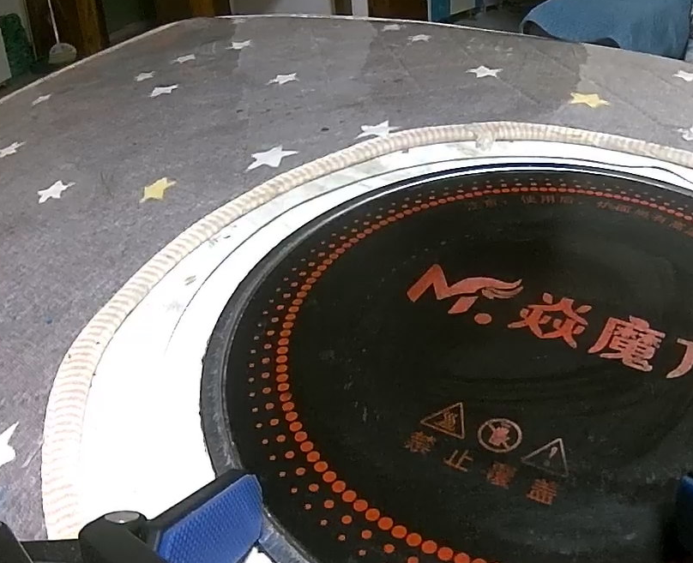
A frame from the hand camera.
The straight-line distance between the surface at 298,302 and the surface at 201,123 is 0.21 m.
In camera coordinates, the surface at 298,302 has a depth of 0.22 m.
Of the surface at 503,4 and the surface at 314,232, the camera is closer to the surface at 314,232.
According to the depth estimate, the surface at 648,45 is 1.16 m from the camera.
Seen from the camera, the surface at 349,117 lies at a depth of 0.35 m.
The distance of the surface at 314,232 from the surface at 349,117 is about 0.12 m.
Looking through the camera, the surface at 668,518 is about 0.13 m away.
